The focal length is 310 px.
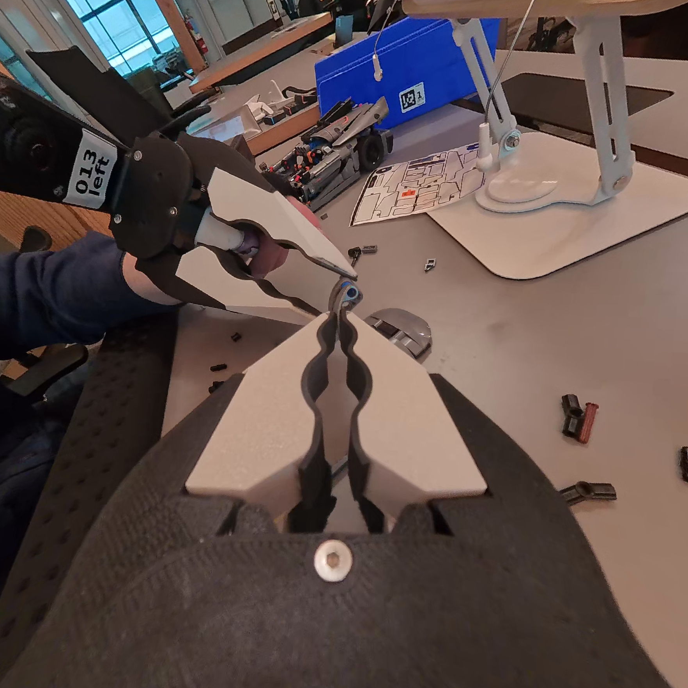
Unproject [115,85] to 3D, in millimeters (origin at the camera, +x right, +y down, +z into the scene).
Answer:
(-997, -1120, 1343)

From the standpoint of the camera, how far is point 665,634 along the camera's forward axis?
12.5 cm

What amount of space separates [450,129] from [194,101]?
1581 millimetres

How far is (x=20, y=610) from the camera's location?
7.64 inches

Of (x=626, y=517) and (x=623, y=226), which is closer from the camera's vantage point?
(x=626, y=517)

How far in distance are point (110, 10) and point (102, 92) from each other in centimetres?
536.1

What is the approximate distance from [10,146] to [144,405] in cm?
21.7

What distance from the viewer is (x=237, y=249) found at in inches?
8.91

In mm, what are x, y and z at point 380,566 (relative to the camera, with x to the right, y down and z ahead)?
(6, 35, 49)

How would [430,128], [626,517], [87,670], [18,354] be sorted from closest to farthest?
[87,670], [626,517], [18,354], [430,128]

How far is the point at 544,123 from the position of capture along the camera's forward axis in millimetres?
400

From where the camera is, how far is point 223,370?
0.307m

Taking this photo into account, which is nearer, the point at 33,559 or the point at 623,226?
the point at 33,559

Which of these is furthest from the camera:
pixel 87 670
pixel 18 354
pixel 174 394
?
pixel 18 354

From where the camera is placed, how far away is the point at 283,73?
1.255 metres

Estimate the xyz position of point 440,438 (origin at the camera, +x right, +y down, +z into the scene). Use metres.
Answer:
(0.023, 0.023, 0.075)

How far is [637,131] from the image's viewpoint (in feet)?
1.076

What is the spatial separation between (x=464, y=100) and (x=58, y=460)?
0.728 meters

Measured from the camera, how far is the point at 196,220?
198mm

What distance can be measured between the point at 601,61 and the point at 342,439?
28.6cm

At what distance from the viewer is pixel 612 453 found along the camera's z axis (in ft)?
0.548

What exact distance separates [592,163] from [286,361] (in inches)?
14.93

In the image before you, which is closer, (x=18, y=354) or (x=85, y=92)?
(x=18, y=354)
